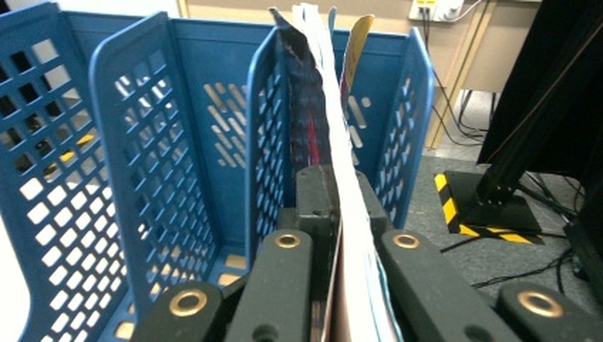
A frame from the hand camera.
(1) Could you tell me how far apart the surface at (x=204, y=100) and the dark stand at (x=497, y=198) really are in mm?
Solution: 1320 millimetres.
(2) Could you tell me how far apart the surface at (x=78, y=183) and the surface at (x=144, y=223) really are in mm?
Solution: 86 millimetres.
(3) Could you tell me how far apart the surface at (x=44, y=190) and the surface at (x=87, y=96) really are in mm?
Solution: 81 millimetres.
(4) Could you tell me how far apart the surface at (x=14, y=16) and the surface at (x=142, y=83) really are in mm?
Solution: 86 millimetres.
